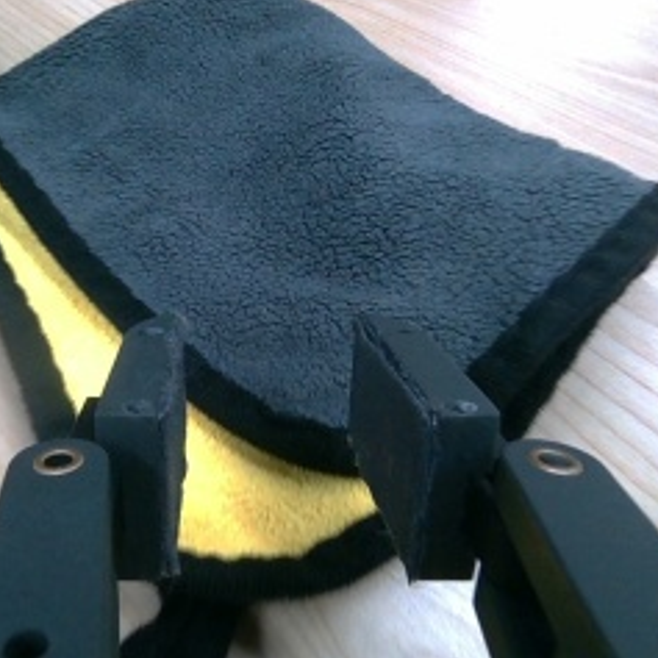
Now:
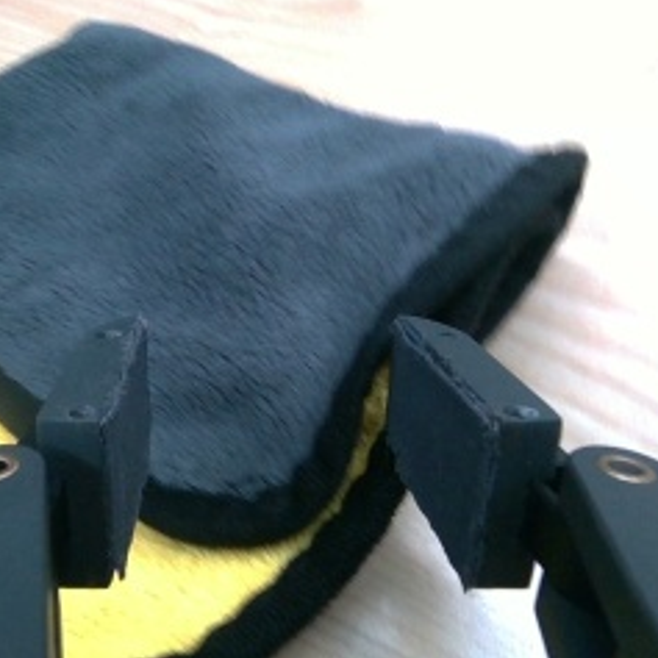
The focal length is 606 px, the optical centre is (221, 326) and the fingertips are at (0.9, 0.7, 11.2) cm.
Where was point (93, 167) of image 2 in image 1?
[221, 111]
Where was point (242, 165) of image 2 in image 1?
[376, 138]
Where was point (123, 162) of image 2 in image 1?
[253, 112]
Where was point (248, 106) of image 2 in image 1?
[381, 83]
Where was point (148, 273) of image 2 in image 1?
[273, 223]
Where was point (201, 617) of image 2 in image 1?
[309, 530]
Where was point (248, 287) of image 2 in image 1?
[371, 252]
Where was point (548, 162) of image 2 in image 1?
out of view
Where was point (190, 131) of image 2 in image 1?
[324, 96]
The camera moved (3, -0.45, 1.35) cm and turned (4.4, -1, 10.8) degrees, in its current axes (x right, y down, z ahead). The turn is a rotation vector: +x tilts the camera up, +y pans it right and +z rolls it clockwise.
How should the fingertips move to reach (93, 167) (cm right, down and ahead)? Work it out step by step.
In image 1: (221, 111)
Lens distortion: small
With the camera's turn undone = (221, 111) rotated by (-4.4, 1, -10.8) degrees = (196, 165)
Disparity in x = 196 - 93 = 103 px
Pixels from centre = 196 - 221 = -25 px
Depth = (focal length × move right - pixels from centre × move ahead) / disparity = (606 × 3 - (-25) × 1.35) / 103 = (1818 - (-33.75)) / 103 = 1851.75 / 103 = 18.0 cm
Right of the camera = (x - centre x) × depth / focal length = (93 - 221) × 18.0 / 606 = -3.8 cm
Down from the camera = (y - centre y) × depth / focal length = (167 - 326) × 18.0 / 606 = -4.7 cm
From the fingertips = (right, down, depth) - fingertips = (-3.8, -4.7, 18.0) - (0.9, 0.7, 11.2) = (-4.7, -5.4, 6.8) cm
Between the fingers? no
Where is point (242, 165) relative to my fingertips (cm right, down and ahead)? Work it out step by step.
In image 1: (376, 138)
Lens distortion: small
With the camera's turn undone = (376, 138) rotated by (-4.4, 1, -10.8) degrees = (351, 161)
Disparity in x = 351 - 242 = 109 px
Pixels from centre = 351 - 221 = 130 px
Depth = (focal length × move right - pixels from centre × move ahead) / disparity = (606 × 3 - 130 × 1.35) / 109 = (1818 - 175.5) / 109 = 1642.5 / 109 = 15.1 cm
Right of the camera = (x - centre x) × depth / focal length = (242 - 221) × 15.1 / 606 = 0.5 cm
Down from the camera = (y - centre y) × depth / focal length = (165 - 326) × 15.1 / 606 = -4.0 cm
From the fingertips = (right, down, depth) - fingertips = (0.5, -4.0, 15.1) - (0.9, 0.7, 11.2) = (-0.4, -4.7, 3.9) cm
Between the fingers? no
